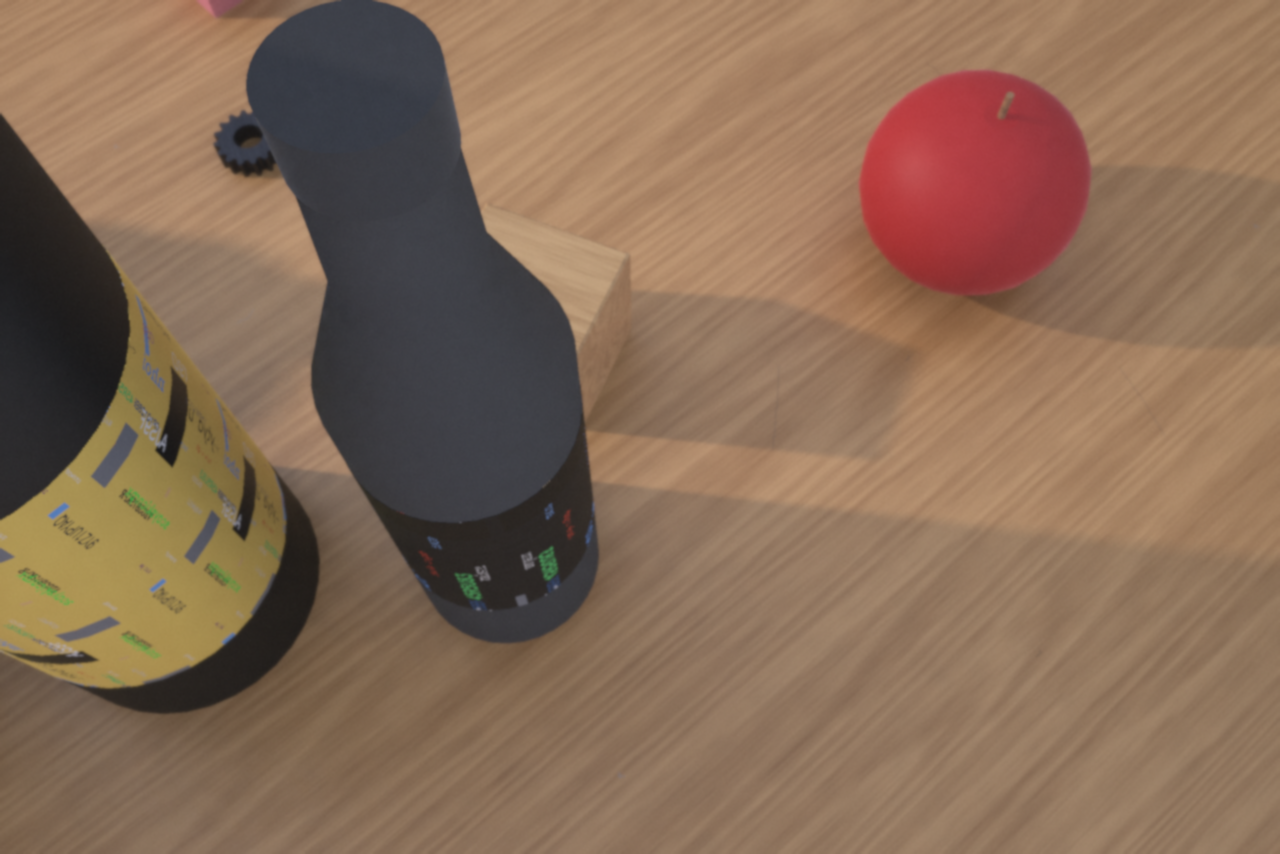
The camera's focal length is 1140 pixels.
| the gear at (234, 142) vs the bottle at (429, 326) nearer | The bottle. |
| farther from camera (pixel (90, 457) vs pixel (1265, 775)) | Pixel (1265, 775). |
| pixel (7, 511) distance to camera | 22 cm. |
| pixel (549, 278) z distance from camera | 37 cm. |
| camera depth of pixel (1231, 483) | 39 cm. |
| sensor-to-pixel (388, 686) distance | 36 cm. |
